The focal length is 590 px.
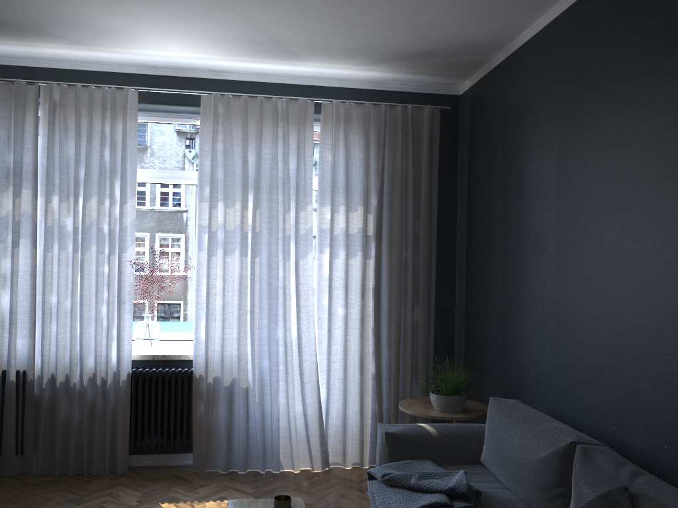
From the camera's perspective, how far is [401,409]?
3.84 metres

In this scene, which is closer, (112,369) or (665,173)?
(665,173)

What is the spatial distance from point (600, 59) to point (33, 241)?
147 inches

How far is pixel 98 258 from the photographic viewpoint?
4.17 meters

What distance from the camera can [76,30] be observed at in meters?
3.75

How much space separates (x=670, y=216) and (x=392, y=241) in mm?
2341

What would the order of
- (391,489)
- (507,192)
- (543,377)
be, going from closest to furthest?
(391,489) < (543,377) < (507,192)

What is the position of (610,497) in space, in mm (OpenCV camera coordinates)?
(955, 827, 2069)

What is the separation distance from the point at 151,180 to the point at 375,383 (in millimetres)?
2361

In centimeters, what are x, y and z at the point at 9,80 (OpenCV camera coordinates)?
(-230, -128, 411)

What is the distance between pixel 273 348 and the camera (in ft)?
14.2

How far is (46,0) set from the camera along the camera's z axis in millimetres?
3341

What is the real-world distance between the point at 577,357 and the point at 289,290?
6.85 feet

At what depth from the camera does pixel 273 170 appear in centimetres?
435

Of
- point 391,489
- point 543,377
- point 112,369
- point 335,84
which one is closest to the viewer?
point 391,489

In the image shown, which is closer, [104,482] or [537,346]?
[537,346]

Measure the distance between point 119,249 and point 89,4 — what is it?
1.61 meters

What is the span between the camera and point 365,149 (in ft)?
14.7

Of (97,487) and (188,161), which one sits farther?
(188,161)

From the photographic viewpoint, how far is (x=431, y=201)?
180 inches

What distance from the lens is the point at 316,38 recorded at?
3810 mm

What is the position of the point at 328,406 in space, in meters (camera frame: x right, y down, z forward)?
(-0.08, 1.07, 4.40)

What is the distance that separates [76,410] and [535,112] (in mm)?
3658
